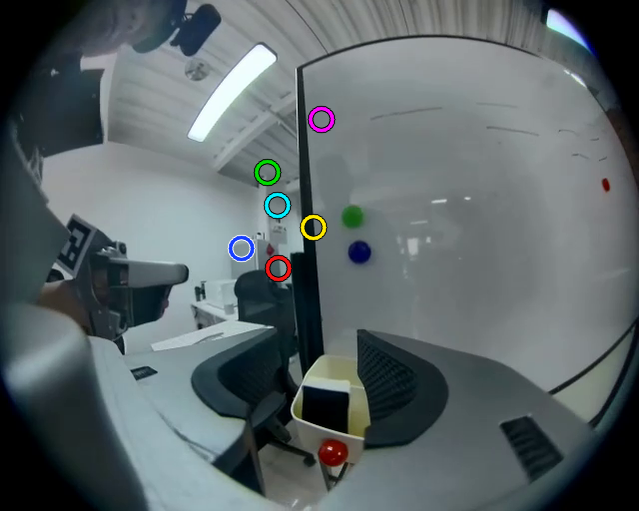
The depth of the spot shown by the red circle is two hundred thirty-three centimetres.
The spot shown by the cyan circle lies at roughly three hundred centimetres from the camera.
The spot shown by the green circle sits two hundred seventy-four centimetres from the camera.
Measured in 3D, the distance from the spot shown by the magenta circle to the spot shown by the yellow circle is twenty-two centimetres.
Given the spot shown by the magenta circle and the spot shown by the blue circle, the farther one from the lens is the spot shown by the blue circle.
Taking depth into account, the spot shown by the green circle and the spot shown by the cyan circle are seventy centimetres apart.
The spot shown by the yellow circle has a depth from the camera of twenty-three centimetres.
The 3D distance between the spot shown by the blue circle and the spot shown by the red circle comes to sixty-six centimetres.
